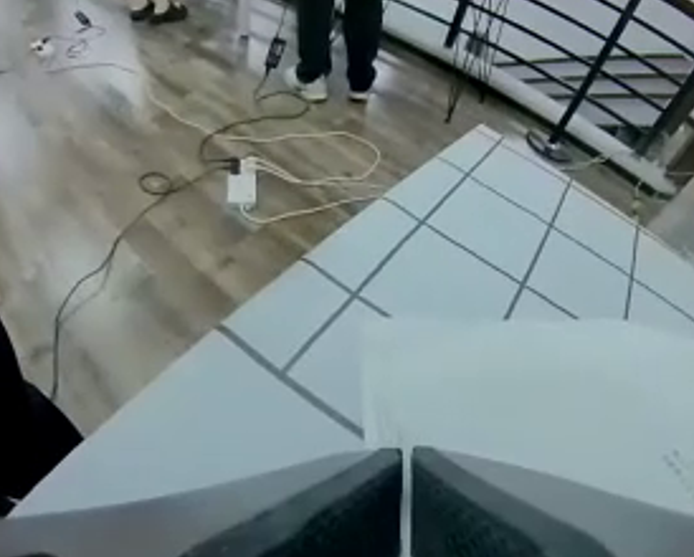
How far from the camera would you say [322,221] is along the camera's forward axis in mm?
1300

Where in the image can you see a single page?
(606,403)

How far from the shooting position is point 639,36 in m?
1.47

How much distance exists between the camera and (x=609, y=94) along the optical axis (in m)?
1.80

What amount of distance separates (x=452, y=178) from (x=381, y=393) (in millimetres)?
163

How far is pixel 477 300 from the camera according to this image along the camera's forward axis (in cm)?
19.2

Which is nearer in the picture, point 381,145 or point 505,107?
point 381,145

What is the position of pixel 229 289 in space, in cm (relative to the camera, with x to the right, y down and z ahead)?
(-33.9, 3.4, 109.3)

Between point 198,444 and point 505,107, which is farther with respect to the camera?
point 505,107

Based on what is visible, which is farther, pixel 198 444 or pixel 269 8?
pixel 269 8

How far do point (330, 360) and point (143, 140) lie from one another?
1.57 m

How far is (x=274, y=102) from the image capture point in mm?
1663

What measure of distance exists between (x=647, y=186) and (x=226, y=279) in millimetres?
2361

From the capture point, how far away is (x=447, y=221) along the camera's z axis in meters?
0.22

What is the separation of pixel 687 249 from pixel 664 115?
1199mm

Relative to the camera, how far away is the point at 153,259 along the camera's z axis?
3.635 feet

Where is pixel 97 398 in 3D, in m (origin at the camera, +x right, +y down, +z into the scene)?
(-0.624, 0.298, 0.869)

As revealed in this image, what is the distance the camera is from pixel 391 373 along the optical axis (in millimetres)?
161
